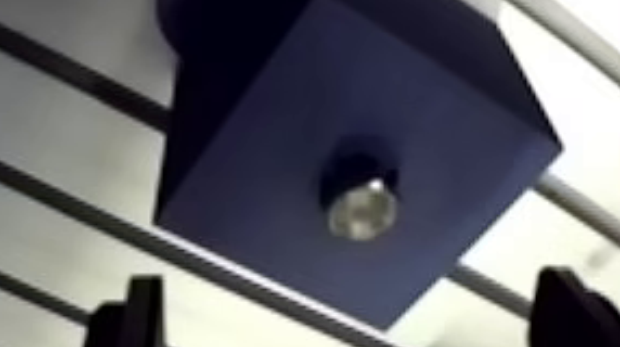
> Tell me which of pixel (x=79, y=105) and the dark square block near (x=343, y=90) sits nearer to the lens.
the dark square block near (x=343, y=90)
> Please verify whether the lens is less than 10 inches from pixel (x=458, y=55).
yes
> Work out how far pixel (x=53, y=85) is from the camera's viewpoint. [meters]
0.259 meters
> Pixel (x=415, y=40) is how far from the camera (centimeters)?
18.8 centimeters
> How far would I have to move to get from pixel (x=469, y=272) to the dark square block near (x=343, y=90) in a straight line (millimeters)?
158 millimeters
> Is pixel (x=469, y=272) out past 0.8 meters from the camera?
no
